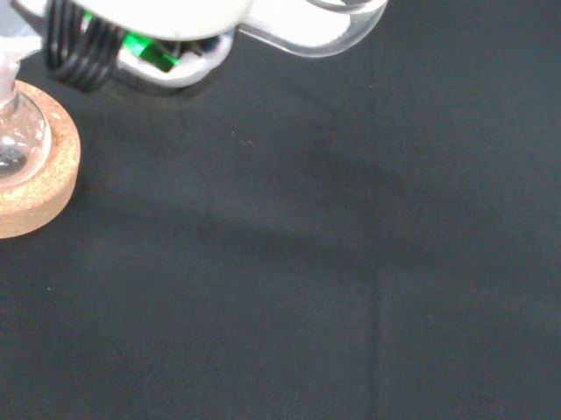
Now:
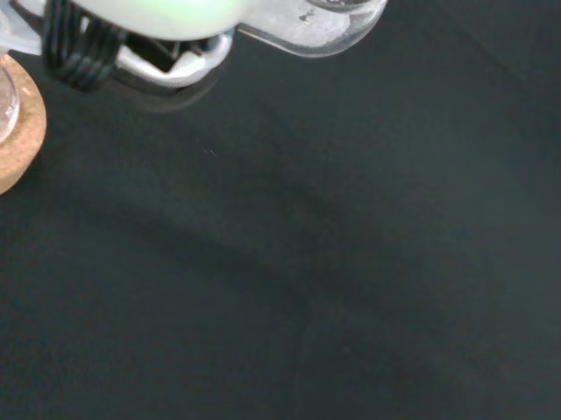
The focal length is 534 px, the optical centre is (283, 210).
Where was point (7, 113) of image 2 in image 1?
[37, 137]
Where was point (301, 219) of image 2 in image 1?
[356, 192]
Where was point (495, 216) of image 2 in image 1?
out of view
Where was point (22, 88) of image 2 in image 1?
[51, 114]
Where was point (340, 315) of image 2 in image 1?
[417, 283]
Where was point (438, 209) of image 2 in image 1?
[510, 157]
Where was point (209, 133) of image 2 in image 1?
[245, 125]
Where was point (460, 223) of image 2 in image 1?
[538, 167]
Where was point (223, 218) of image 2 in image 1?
[273, 205]
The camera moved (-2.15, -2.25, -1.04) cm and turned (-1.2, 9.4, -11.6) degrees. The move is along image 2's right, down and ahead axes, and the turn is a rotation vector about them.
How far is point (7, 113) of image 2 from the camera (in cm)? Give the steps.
In image 1: (37, 137)
Lens distortion: small
Without the rotation = (37, 137) rotated by (1.2, -9.4, 11.6) degrees = (-56, 56)
Parallax in x = -56 - 7 = -63 px
Pixels from centre = -56 - 283 = -339 px
Depth = (focal length · move right - pixels from centre · move ahead) / parallax = (534 · (-2.15) - (-339) · (-1.04)) / (-63) = (-1148.1 - 352.56) / (-63) = -1500.66 / (-63) = 23.8 cm
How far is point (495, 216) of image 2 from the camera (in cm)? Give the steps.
In image 1: out of view, so can't triangulate
Depth ≈ 56.5 cm
